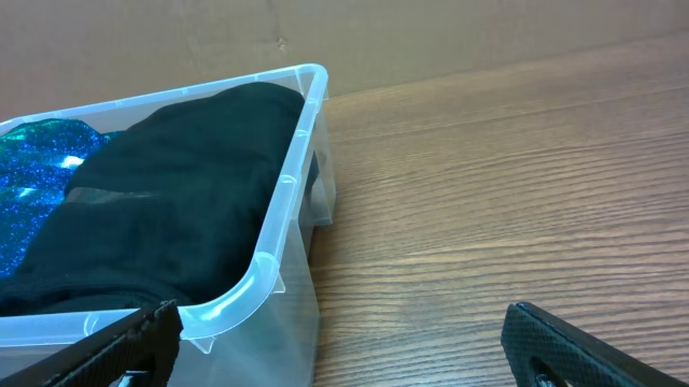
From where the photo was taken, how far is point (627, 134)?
0.376 metres

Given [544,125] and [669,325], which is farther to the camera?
[544,125]

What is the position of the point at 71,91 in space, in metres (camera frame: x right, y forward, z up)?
(-0.486, 0.623, 0.181)

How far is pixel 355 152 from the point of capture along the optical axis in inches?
17.87

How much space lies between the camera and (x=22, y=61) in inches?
23.40

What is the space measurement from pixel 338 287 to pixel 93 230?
0.180 m

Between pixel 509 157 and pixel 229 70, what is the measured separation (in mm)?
466

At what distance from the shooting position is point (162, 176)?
232 millimetres

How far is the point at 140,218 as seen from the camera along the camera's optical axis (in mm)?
207

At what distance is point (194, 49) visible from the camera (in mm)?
578

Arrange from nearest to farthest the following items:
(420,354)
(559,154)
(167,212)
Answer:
(167,212) < (420,354) < (559,154)

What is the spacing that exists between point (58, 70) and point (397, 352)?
2.357 feet

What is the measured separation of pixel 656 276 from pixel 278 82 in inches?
13.87

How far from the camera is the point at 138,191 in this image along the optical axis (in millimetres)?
224

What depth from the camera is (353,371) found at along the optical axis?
23.9cm

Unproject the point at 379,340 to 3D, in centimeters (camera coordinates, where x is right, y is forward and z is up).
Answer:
(2.8, 25.2, -10.8)

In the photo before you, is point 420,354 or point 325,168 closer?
point 420,354
